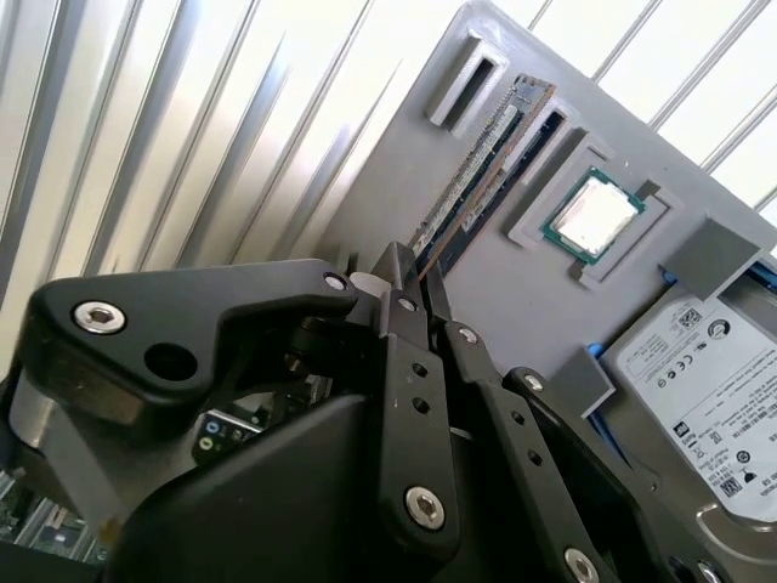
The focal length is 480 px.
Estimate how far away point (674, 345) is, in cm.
23.7
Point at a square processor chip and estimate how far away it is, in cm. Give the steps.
Location: (595, 213)
Edges: (568, 249), (619, 185)
Apparent size = √((619 - 568)² + (249 - 185)²) = 82 px
Real size ≈ 3.7 cm
Distance from the camera = focal length × real size / apparent size = 480 × 3.7 / 82 = 21.7 cm
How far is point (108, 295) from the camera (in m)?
0.070
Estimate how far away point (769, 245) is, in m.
0.251
